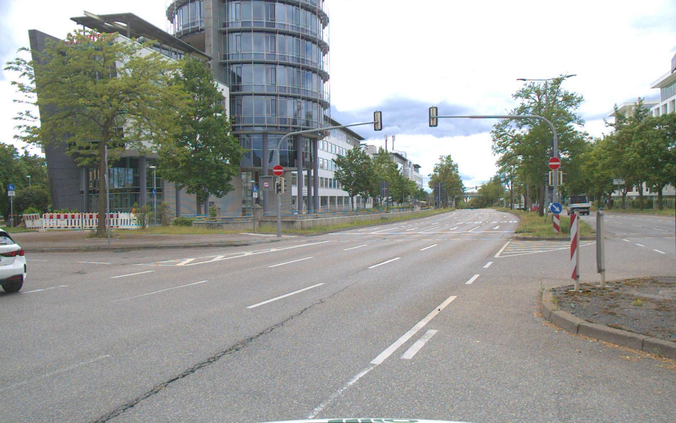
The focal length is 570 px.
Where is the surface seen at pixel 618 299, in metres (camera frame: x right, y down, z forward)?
(4.05, 1.27, 8.37)

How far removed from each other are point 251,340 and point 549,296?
476 centimetres

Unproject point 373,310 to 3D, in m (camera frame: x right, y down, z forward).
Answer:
(0.46, 1.52, 8.90)

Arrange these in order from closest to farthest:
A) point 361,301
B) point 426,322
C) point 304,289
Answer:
point 426,322
point 361,301
point 304,289

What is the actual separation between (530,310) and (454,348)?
258 cm

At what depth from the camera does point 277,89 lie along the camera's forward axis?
66.6 m

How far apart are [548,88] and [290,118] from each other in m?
30.4

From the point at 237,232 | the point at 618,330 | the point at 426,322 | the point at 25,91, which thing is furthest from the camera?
the point at 237,232

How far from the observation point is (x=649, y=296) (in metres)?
8.52

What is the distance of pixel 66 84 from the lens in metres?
28.5

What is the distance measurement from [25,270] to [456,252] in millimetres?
12891

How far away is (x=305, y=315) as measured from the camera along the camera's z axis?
862cm

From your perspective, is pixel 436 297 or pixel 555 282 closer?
pixel 436 297

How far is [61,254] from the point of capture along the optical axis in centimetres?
2329

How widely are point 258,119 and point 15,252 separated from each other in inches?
2201

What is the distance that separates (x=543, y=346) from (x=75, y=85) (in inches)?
1131

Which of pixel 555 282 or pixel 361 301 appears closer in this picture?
pixel 361 301

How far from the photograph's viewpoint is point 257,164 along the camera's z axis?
67701 millimetres

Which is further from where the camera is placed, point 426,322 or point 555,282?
point 555,282

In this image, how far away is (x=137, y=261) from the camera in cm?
1976

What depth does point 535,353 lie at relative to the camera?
20.2 feet

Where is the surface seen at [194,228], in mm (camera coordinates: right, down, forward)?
(-9059, 1164, 34439)

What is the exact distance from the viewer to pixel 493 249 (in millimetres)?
20269
